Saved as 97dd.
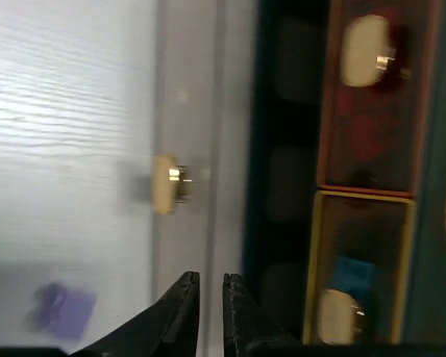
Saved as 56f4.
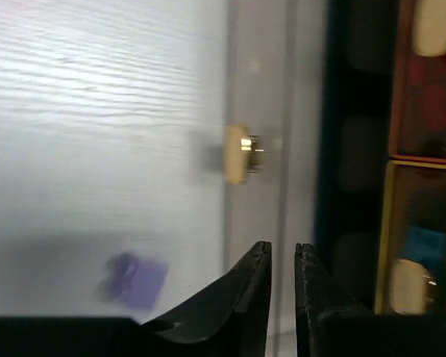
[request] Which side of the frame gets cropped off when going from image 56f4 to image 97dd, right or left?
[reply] left
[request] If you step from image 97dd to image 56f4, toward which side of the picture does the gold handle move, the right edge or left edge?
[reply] right edge
